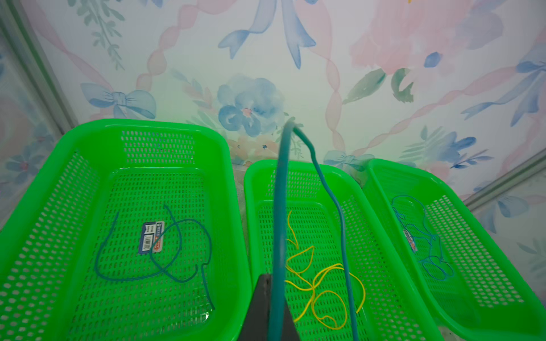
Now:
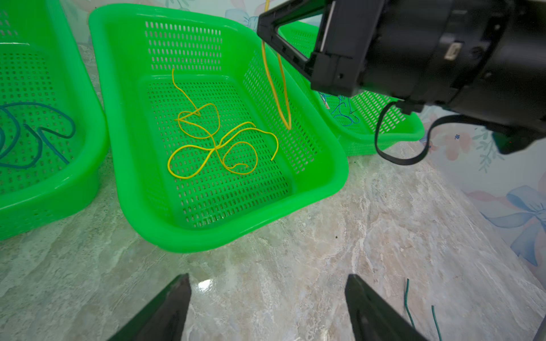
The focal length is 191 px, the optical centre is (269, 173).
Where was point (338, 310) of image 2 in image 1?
out of view
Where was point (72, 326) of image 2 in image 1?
out of view
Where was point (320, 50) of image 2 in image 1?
moved
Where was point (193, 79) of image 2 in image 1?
[293, 204]
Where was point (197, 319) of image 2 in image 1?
out of view
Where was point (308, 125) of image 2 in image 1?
[406, 302]
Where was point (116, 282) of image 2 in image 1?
out of view
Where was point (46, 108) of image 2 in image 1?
[197, 224]
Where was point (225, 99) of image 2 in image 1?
[316, 229]
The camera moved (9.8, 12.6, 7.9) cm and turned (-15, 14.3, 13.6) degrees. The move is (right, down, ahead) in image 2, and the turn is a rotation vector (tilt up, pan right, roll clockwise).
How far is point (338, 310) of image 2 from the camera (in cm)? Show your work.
Same point in image 1: out of view, so can't triangulate
Depth by eye: about 25.2 cm
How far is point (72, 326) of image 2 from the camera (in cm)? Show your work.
Same point in image 1: out of view, so can't triangulate
Depth by eye: about 17.4 cm
